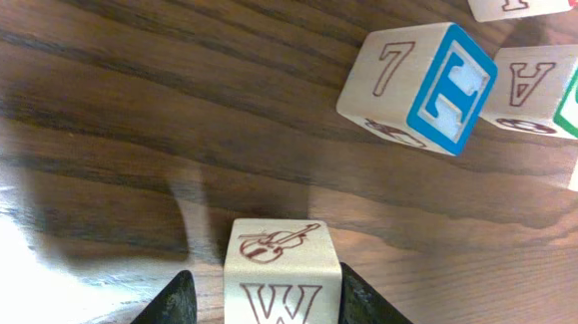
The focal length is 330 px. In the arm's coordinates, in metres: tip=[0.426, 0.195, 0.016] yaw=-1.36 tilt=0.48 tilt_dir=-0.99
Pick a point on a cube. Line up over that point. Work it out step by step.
Cube: pixel (421, 79)
Where the gripper would land: (254, 296)
Error right in the image ≈ 0.045 m
Error up in the image ≈ 0.062 m
Image right, in the arm's axes = (cos(yaw), sin(yaw)) = (cos(-1.36), sin(-1.36)) = (0.209, -0.978)
Image up, in the arm's axes = (-sin(yaw), cos(yaw)) = (0.978, 0.209)
Move = error right × image right + error up × image up = 0.045 × (0.209, -0.978) + 0.062 × (0.978, 0.209) = (0.070, -0.031) m
Target = tip + move = (0.426, 0.195) + (0.070, -0.031) = (0.496, 0.164) m
Length of the move = √(0.070² + (-0.031)²) = 0.077 m
Lined up already (within 0.02 m)? 0.077 ≥ 0.02, so no
